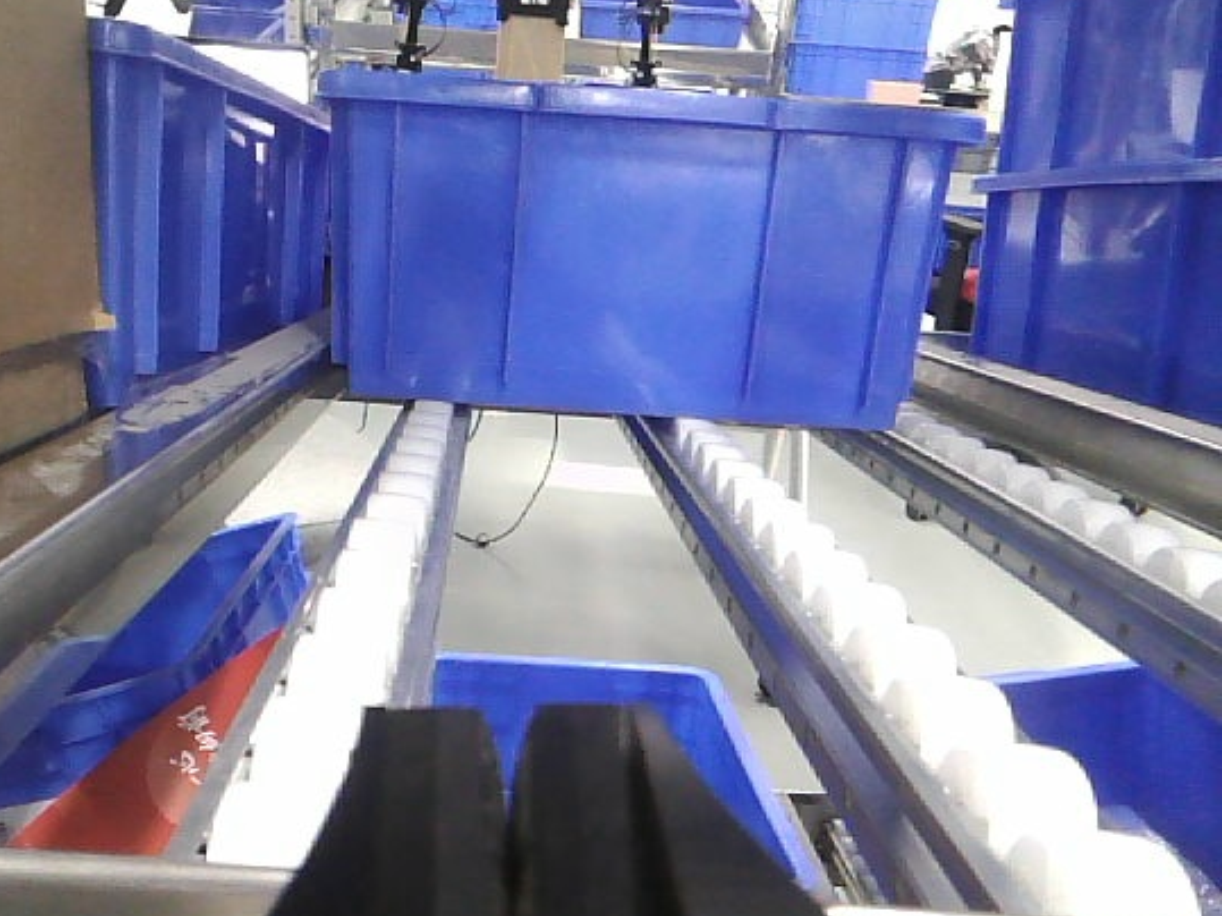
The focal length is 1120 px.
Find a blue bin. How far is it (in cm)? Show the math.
Location: (645, 243)
Edge pixels: (331, 227), (926, 275)
Size in the image = sqrt((926 - 331)^2 + (275 - 227)^2) = 597 px
Real size: about 33.4 cm
Distance from the camera = focal length * real size / size in the image = 1120 * 33.4 / 597 = 62.7 cm
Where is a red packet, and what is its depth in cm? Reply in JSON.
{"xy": [143, 762], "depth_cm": 79.9}
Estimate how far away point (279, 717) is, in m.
0.264
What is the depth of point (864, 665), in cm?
33.3
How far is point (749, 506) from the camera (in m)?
0.505
